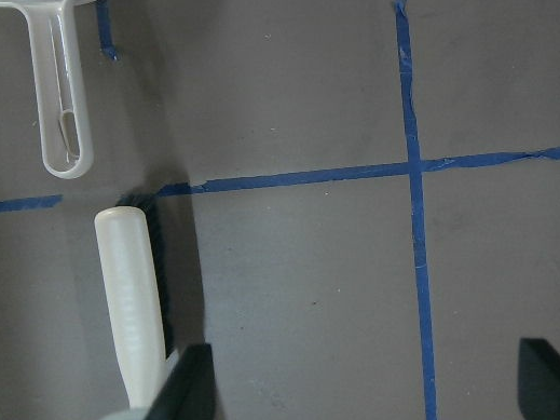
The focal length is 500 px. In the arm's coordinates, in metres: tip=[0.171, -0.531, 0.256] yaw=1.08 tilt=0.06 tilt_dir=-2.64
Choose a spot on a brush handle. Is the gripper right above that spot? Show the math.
Brush handle: at (120, 226)
Going straight down, the gripper lands at: (357, 222)
Error right in the image ≈ -0.180 m
Error up in the image ≈ 0.007 m
Image right, in the arm's axes = (cos(yaw), sin(yaw)) = (cos(1.08), sin(1.08)) = (0.471, 0.882)
Image up, in the arm's axes = (-sin(yaw), cos(yaw)) = (-0.882, 0.471)
Move = error right × image right + error up × image up = -0.180 × (0.471, 0.882) + 0.007 × (-0.882, 0.471) = (-0.091, -0.155) m
Goal = tip + move = (0.171, -0.531) + (-0.091, -0.155) = (0.080, -0.686) m
Distance to move = √((-0.091)² + (-0.155)²) = 0.180 m
Lined up (within 0.02 m)? 0.180 ≥ 0.02, so no
